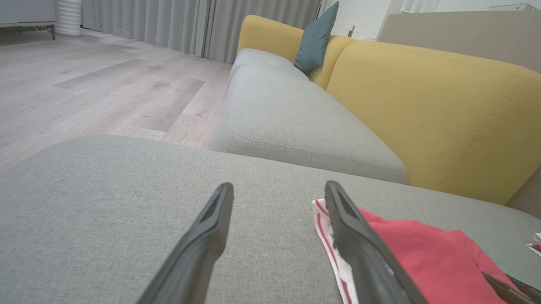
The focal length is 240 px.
Measured point to point, the spot at (166, 72) and the yellow backrest at (450, 106) are 226.4 cm apart.
Along the camera's viewing axis, the spot at (265, 147) is 57.4 cm out.
The distance between the lens and the yellow backrest at (450, 106) is 63.4 cm.
Of the two, the spot at (496, 63) and the spot at (248, 187), the farther is the spot at (496, 63).
